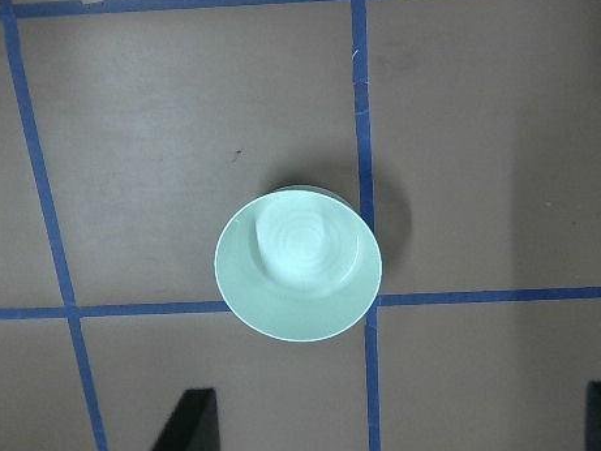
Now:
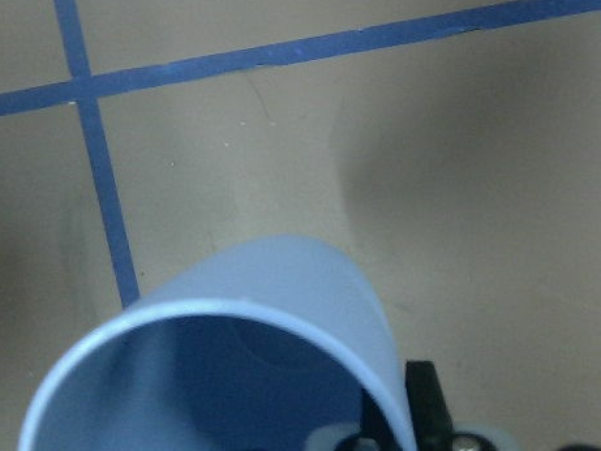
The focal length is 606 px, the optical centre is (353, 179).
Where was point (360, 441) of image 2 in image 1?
on the gripper
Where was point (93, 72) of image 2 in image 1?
out of view
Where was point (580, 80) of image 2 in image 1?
out of view
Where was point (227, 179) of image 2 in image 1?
out of view
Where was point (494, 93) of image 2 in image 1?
out of view
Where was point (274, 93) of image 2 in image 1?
out of view
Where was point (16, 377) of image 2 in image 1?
out of view
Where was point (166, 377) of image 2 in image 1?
out of view
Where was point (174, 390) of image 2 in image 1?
out of view
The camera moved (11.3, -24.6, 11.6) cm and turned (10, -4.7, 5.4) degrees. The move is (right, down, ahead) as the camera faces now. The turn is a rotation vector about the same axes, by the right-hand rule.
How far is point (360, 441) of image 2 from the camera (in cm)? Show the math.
Match in image 1: it moves with the camera, so can't triangulate
Depth by eye ≈ 11.5 cm
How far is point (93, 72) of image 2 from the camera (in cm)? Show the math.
Match in image 1: out of view, so can't triangulate
Depth by eye ≈ 27.5 cm
